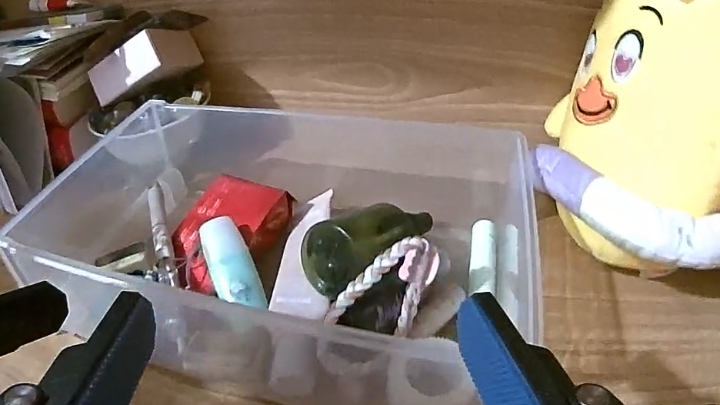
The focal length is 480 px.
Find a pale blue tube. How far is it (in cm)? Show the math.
Pixel: (230, 260)
Edge pixels: (208, 274), (252, 259)
Size in pixels = √((252 - 208)² + (274 - 259)²) = 46 px
True size ≈ 2.7 cm
Distance = focal length · true size / size in pixels = 480 · 2.7 / 46 = 28.2 cm
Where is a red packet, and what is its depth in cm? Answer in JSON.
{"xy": [234, 206], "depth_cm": 30.3}
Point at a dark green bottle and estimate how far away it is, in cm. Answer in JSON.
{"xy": [357, 242], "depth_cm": 23.3}
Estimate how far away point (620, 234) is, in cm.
18.8
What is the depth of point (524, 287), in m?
0.17
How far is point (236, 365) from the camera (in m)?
0.20
